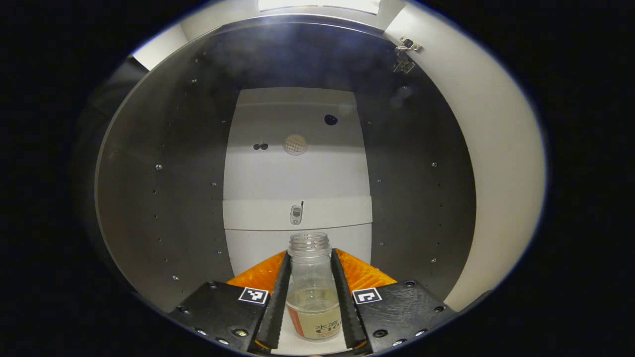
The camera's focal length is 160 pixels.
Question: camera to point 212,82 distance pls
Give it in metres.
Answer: 0.199 m

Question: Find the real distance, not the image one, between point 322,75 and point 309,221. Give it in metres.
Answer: 0.400 m

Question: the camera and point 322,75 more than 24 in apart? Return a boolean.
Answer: False

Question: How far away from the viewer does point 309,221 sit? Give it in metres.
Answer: 0.315 m

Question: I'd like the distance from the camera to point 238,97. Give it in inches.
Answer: 13.4 in

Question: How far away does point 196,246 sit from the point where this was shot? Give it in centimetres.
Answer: 17.4 cm

